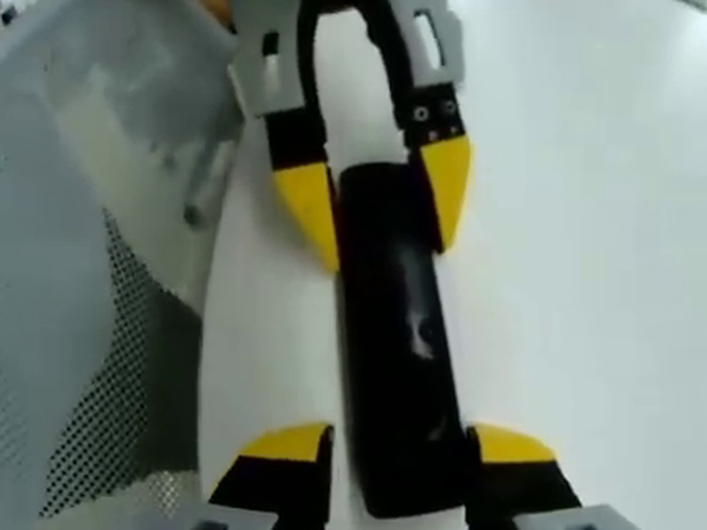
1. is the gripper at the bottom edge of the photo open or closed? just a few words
open, fingers apart
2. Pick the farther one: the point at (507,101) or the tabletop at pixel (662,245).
The point at (507,101)
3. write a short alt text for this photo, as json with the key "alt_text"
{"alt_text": "two grippers with yellow and black fingertips at either end of a shiny black object on a white surface"}
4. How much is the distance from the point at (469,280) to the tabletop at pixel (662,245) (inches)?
Approx. 5.0 inches
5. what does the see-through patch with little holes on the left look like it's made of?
it looks like a mesh fabric or netting.
